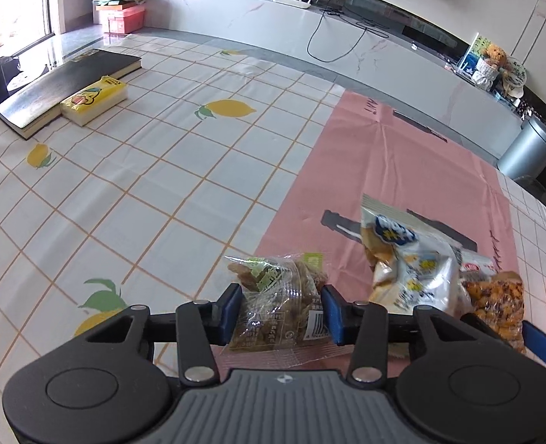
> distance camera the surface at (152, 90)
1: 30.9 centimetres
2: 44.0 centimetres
1
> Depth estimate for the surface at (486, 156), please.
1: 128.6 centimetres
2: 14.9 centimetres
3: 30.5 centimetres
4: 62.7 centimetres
1
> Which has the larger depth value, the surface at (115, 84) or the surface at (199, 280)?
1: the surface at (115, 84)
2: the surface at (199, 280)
1
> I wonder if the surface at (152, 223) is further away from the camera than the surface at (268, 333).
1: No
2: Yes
2
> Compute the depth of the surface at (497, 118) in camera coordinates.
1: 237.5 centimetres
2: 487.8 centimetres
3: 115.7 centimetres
3
